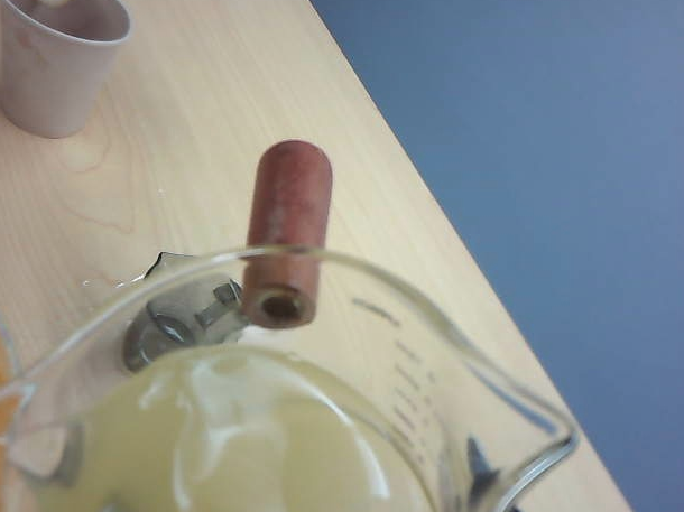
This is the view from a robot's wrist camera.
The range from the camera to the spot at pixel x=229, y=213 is 16.6 in.
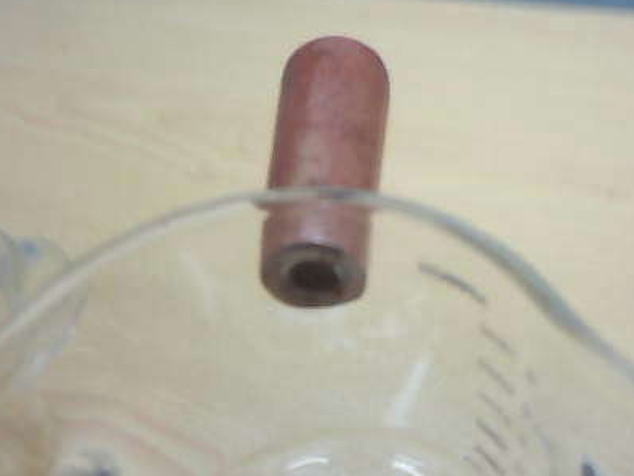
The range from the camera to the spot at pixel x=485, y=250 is 10.2 in.
